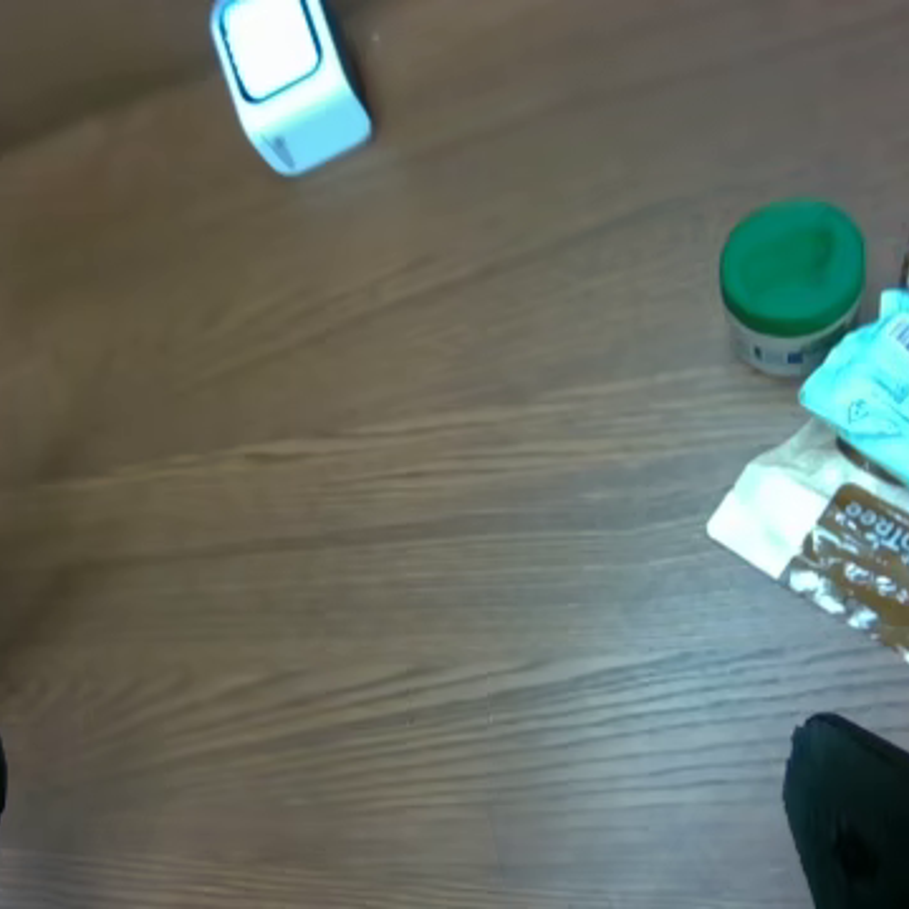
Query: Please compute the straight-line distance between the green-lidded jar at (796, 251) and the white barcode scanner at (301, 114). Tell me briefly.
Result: Looks like 36.9 centimeters.
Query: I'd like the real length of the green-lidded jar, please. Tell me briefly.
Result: Probably 9.2 centimeters.
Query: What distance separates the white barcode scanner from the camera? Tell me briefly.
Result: 60.3 centimeters from the camera.
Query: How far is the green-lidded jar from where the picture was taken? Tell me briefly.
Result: 39.3 centimeters, roughly.
